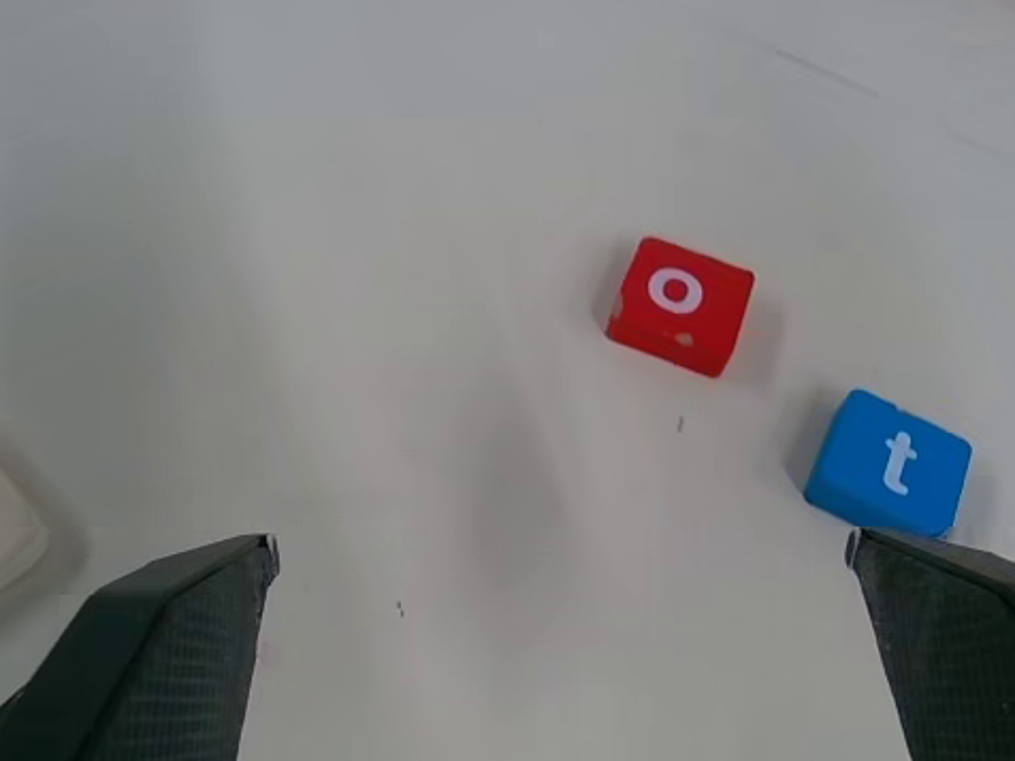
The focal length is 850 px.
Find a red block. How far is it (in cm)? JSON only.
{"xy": [681, 301], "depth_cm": 20.7}
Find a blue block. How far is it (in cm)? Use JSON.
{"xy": [890, 470], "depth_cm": 18.8}
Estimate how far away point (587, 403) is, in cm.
20.8
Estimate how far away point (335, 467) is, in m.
0.19
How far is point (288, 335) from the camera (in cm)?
20.8
